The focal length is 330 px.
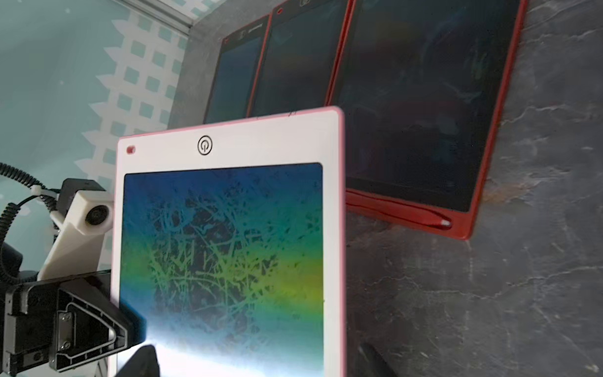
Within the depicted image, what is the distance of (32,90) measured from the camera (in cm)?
59.3

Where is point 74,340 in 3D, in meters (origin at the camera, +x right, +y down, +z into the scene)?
(-0.185, 0.115, 0.247)

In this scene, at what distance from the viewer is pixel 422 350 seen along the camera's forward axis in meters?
0.22

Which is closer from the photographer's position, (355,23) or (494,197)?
(494,197)

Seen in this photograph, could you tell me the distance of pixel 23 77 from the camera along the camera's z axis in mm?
581

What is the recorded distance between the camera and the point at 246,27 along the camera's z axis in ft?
1.61

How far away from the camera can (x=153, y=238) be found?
0.23 metres

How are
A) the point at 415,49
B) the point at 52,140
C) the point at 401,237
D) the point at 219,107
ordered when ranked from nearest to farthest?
the point at 401,237 → the point at 415,49 → the point at 219,107 → the point at 52,140

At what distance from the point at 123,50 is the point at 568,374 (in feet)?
2.71

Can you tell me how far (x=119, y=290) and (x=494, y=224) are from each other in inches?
10.34

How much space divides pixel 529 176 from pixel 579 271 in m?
0.05

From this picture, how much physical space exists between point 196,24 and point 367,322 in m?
0.67

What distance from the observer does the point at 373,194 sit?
0.27m

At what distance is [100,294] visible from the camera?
25.3cm

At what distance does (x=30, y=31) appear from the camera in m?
0.58

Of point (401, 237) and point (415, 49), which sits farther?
point (415, 49)

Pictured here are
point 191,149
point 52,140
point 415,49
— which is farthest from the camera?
point 52,140

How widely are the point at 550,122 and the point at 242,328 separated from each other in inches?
8.02

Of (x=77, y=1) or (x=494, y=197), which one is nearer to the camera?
(x=494, y=197)

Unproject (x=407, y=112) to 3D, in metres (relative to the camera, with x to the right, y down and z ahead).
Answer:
(0.077, -0.053, 0.259)

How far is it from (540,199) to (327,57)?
0.22 metres

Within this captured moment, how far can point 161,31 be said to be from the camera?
74.5 cm

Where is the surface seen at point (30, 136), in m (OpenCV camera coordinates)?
(-0.547, -0.097, 0.597)
